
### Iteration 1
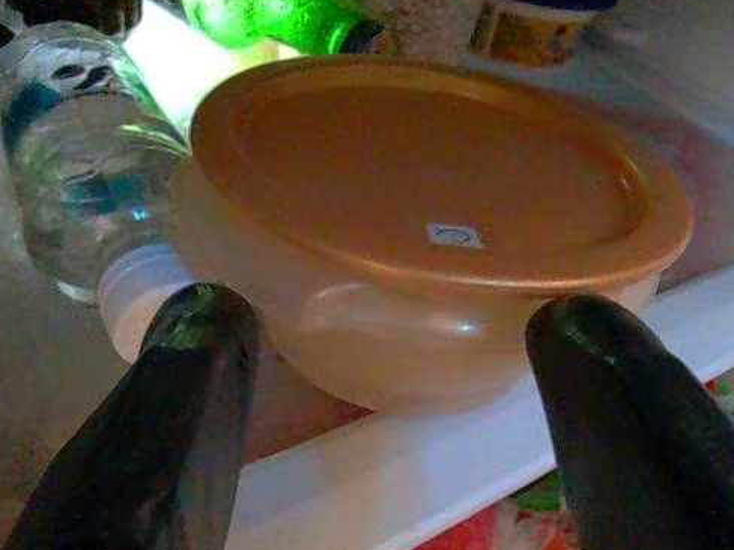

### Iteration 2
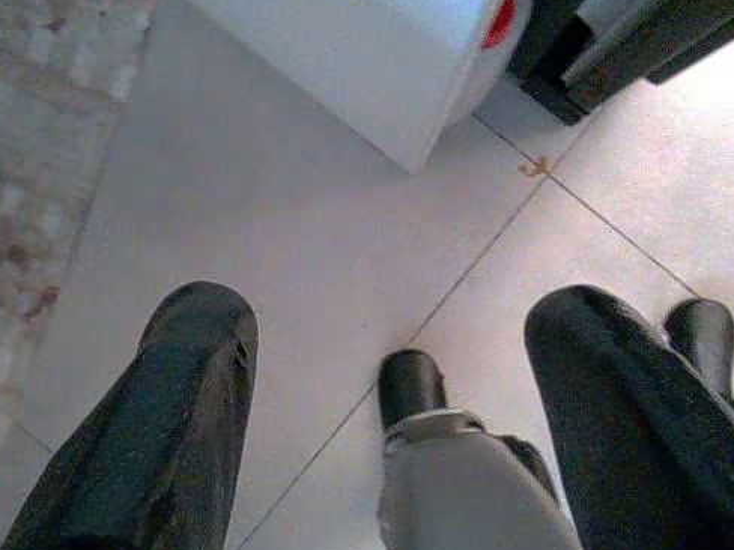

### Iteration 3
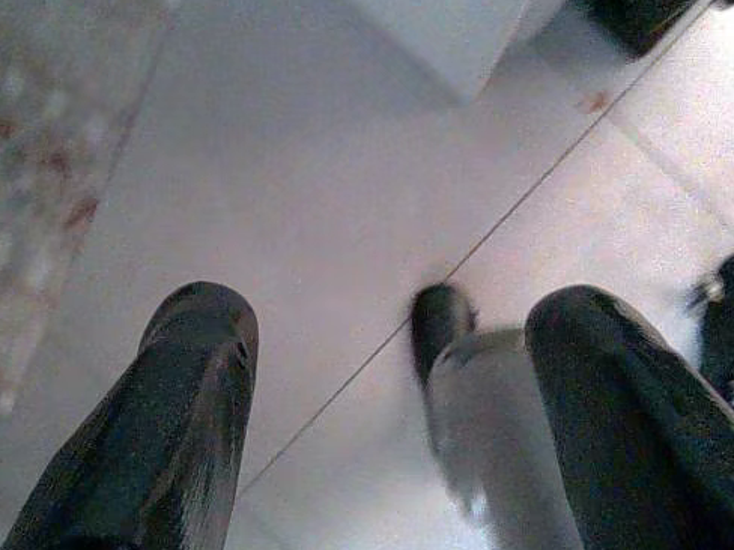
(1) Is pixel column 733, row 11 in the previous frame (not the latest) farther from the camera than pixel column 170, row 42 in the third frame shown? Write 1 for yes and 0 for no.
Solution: 0
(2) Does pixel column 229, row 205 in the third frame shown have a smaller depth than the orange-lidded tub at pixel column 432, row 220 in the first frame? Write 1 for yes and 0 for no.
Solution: 0
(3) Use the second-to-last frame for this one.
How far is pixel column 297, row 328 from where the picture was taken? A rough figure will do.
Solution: 631 mm
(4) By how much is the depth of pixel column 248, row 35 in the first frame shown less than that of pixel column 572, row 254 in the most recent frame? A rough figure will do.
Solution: 278 mm
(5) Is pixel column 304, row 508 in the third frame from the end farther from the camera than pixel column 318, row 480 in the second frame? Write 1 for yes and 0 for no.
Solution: 0
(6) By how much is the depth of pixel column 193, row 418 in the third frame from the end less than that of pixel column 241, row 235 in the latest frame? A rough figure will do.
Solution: 565 mm
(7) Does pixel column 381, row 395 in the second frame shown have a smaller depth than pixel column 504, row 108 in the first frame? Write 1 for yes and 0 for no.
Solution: 0
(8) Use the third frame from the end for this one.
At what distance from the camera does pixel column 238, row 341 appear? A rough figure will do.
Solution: 87 mm
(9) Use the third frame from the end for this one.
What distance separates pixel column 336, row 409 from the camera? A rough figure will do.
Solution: 164 mm
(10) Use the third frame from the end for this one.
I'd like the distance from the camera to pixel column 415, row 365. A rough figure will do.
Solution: 131 mm
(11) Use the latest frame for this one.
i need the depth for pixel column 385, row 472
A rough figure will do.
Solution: 640 mm
